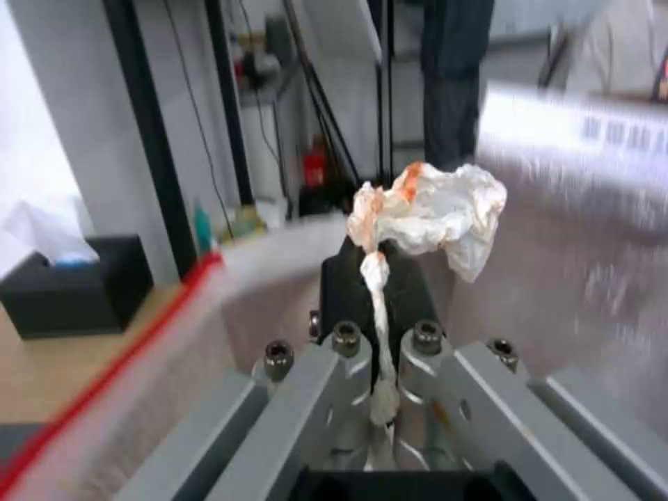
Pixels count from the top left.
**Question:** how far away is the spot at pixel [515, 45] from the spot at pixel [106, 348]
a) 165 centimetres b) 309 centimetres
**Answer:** b)

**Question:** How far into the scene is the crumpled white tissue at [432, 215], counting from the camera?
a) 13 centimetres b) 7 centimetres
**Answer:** a)

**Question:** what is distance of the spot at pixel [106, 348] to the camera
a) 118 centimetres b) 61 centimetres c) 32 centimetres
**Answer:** b)

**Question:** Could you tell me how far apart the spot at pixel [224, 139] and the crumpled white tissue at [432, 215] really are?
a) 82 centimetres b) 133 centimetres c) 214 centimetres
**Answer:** b)

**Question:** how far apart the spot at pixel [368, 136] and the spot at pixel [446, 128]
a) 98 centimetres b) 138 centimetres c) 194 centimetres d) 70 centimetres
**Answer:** a)

